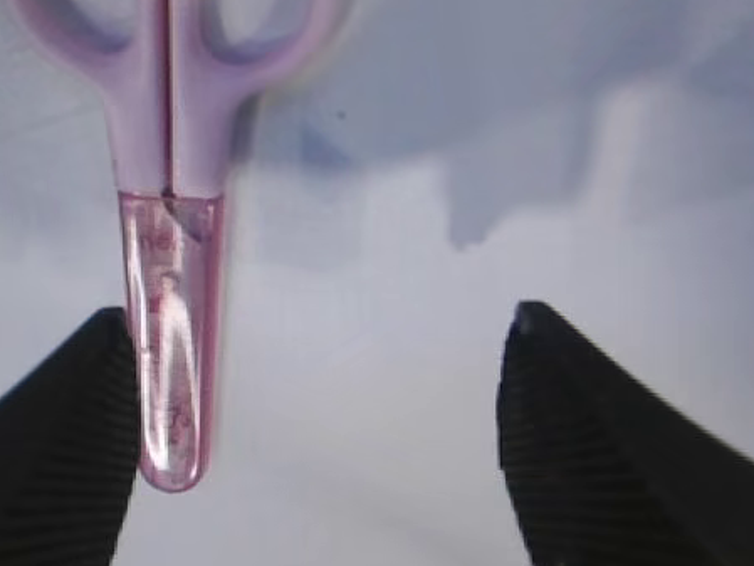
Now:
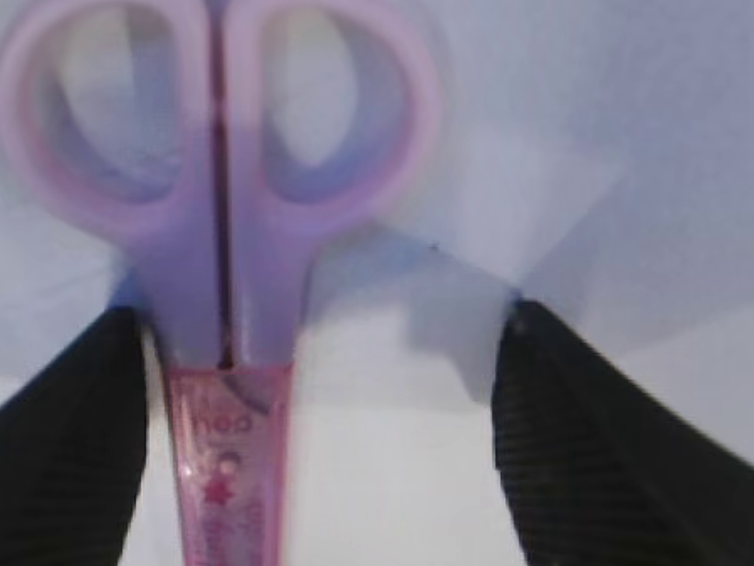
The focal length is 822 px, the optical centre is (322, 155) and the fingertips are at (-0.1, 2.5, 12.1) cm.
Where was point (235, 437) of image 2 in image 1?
[174, 256]
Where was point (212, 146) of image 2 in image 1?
[159, 10]
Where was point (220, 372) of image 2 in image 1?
[163, 199]
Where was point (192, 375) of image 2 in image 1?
[141, 199]
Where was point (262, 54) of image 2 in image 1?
out of view
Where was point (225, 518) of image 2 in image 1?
[165, 328]
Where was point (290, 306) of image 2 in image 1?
[218, 148]
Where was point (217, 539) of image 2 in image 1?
[159, 347]
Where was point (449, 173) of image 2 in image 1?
[351, 51]
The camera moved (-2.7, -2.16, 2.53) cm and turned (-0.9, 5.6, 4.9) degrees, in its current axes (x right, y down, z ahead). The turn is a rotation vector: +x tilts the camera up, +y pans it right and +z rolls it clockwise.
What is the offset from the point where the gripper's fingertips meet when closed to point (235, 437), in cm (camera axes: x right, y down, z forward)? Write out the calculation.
Same point in image 1: (174, 256)
Lens distortion: small
Without the rotation = (174, 256) rotated by (0.9, -5.6, -4.9) degrees = (99, 261)
Parallax in y = 261 − 437 = -176 px
Pixels from centre = 261 − 155 = 106 px
Depth = (focal length × move down − pixels from centre × move ahead) ÷ parallax = (822 × (-2.16) − 106 × 2.53) ÷ (-176) = (-1775.52 − 268.18) ÷ (-176) = -2043.7 ÷ (-176) = 11.6 cm
Right of the camera = (x − centre x) × depth ÷ focal length = (235 − 322) × 11.6 ÷ 822 = -1.2 cm
Down from the camera = (y − centre y) × depth ÷ focal length = (437 − 155) × 11.6 ÷ 822 = 4.0 cm
From the fingertips = (right, down, depth) − fingertips = (-1.2, 4.0, 11.6) − (-0.1, 2.5, 12.1) = (-1.1, 1.5, -0.5) cm
Between the fingers? maybe
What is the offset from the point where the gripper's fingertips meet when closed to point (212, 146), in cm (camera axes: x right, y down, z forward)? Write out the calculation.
Same point in image 1: (159, 10)
Lens distortion: small
Without the rotation = (159, 10) rotated by (0.9, -5.6, -4.9) degrees = (60, 11)
Parallax in x = 60 − 212 = -152 px
Pixels from centre = 60 − 322 = -262 px
Depth = (focal length × move right − pixels from centre × move ahead) ÷ parallax = (822 × (-2.7) − (-262) × 2.53) ÷ (-152) = (-2219.4 − (-662.86)) ÷ (-152) = -1556.54 ÷ (-152) = 10.2 cm
Right of the camera = (x − centre x) × depth ÷ focal length = (212 − 322) × 10.2 ÷ 822 = -1.4 cm
Down from the camera = (y − centre y) × depth ÷ focal length = (146 − 155) × 10.2 ÷ 822 = -0.1 cm
From the fingertips = (right, down, depth) − fingertips = (-1.4, -0.1, 10.2) − (-0.1, 2.5, 12.1) = (-1.3, -2.6, -1.9) cm
Between the fingers? no
